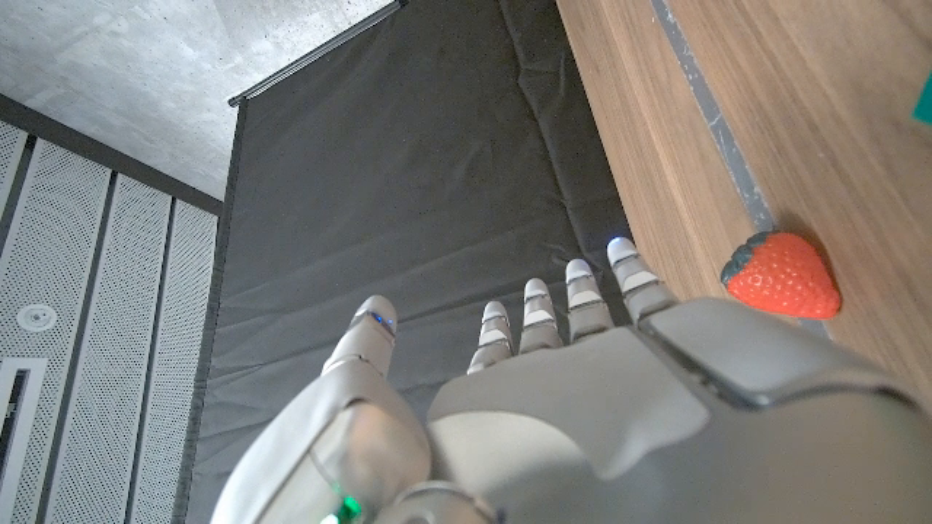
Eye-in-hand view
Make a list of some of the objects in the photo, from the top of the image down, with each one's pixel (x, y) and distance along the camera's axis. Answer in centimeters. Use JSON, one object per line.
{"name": "black curtain", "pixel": [446, 157], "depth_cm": 63.3}
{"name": "red strawberry", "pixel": [773, 271], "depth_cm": 17.2}

